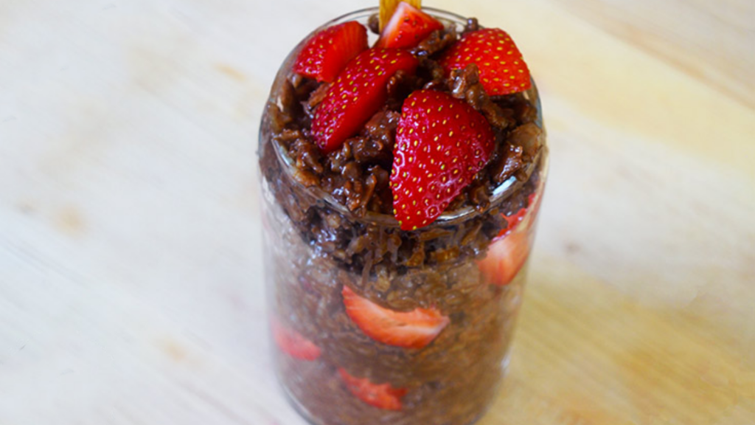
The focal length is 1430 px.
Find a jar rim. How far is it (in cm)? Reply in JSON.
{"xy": [388, 218], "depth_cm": 34.5}
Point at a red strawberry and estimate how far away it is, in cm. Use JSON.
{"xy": [436, 155], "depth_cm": 34.2}
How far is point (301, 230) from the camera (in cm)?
36.5
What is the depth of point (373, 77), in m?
0.357
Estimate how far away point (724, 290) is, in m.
0.455
